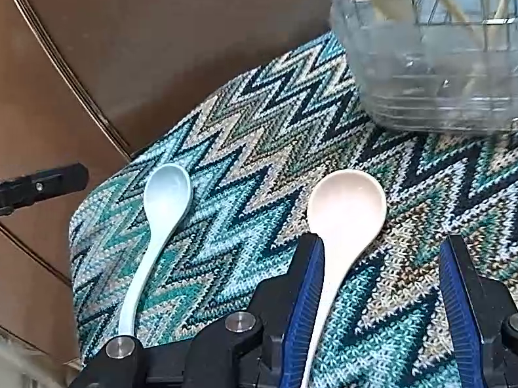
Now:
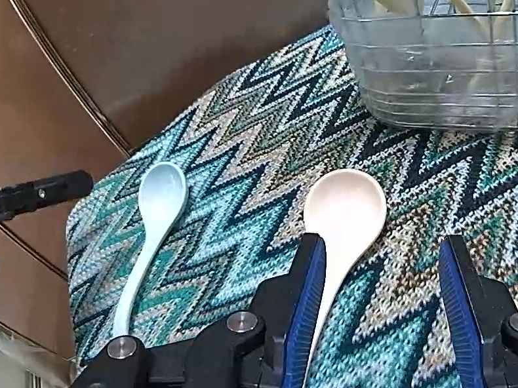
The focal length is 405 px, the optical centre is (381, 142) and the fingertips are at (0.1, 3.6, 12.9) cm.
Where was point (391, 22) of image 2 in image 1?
[391, 30]
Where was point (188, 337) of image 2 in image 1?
[190, 335]
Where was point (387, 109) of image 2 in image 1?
[386, 113]
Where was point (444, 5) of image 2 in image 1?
[441, 14]
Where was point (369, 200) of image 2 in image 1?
[369, 200]
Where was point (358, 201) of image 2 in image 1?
[359, 201]
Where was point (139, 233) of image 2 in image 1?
[144, 233]
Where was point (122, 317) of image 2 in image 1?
[127, 314]
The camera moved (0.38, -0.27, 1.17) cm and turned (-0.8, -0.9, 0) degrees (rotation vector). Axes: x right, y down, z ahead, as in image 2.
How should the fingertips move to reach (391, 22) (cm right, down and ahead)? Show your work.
Same point in image 1: (391, 30)
Lens distortion: small
Corrected for the turn = (391, 30) rotated by (0.8, 0.9, 0) degrees = (397, 24)
Shift in x = 397 - 391 = 6 px, too small to triangulate
Depth by eye ≈ 21.8 cm
Right of the camera ≈ 0.6 cm
Down from the camera ≈ -6.6 cm
Offset = (right, down, depth) - fingertips = (0.6, -6.6, 21.8) - (0.1, 3.6, 12.9) = (0.5, -10.2, 8.9) cm
Between the fingers? no
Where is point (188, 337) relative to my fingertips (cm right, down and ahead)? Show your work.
Same point in image 1: (190, 335)
Lens distortion: too large to triangulate
Depth by eye ≈ 20.7 cm
Right of the camera ≈ -11.8 cm
Down from the camera ≈ 12.0 cm
Offset = (right, down, depth) - fingertips = (-11.8, 12.0, 20.7) - (0.1, 3.6, 12.9) = (-11.9, 8.4, 7.8) cm
Between the fingers? no
